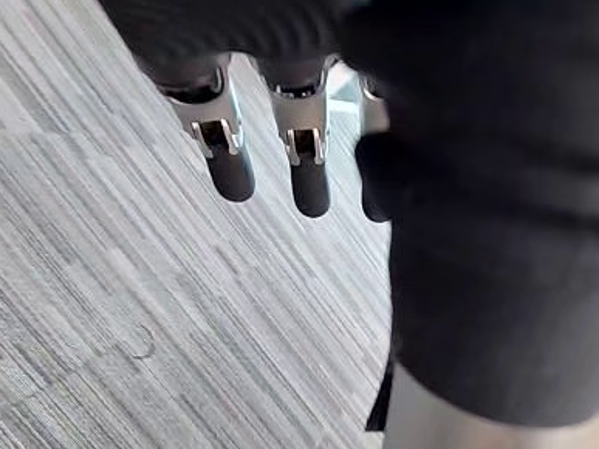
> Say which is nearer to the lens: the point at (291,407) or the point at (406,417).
The point at (406,417).
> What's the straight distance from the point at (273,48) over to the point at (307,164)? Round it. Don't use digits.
Eleven centimetres.
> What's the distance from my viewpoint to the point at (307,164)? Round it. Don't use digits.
Nineteen centimetres.
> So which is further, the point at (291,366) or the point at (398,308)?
The point at (291,366).
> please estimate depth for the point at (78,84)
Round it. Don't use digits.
One hundred thirty-two centimetres.
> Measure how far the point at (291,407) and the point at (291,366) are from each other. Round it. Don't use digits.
Thirteen centimetres.
